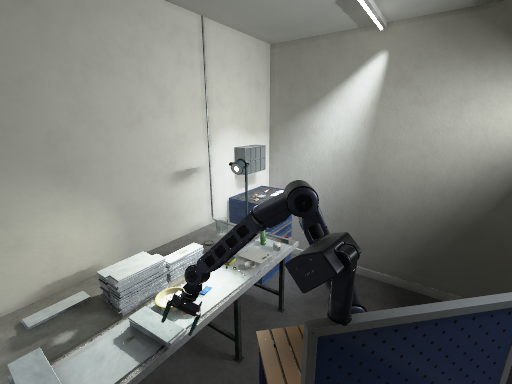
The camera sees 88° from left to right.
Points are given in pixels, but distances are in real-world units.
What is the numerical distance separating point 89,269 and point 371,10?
2903 mm

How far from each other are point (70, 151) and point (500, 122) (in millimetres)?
3266

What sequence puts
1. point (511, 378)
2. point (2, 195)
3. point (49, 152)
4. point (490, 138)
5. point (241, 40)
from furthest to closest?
point (241, 40)
point (490, 138)
point (511, 378)
point (49, 152)
point (2, 195)

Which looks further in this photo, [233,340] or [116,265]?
[233,340]

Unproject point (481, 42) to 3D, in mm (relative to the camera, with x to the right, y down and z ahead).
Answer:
(1846, -1224, 2158)

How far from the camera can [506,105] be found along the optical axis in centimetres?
215.6

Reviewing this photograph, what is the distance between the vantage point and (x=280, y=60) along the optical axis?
10.444 ft

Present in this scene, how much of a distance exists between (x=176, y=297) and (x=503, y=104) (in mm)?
2839

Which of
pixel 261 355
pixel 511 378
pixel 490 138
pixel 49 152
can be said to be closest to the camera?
pixel 261 355

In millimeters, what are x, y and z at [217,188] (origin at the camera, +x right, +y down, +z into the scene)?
(-412, -38, 2824)

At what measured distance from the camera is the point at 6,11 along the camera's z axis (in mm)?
1331

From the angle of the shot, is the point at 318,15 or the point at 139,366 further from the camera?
the point at 318,15

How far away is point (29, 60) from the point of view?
143.0cm

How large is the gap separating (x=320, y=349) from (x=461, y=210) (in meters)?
2.648

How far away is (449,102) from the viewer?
2.360 m

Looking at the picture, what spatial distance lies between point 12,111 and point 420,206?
3278 mm

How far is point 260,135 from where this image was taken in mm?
3334

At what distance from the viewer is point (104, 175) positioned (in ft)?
6.050

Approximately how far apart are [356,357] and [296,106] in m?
2.983

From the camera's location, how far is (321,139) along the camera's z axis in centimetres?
310.9

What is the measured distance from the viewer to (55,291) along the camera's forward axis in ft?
5.585

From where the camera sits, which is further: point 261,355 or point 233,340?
point 233,340

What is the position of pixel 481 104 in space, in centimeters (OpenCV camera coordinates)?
(191.8, -74.4, 224.1)
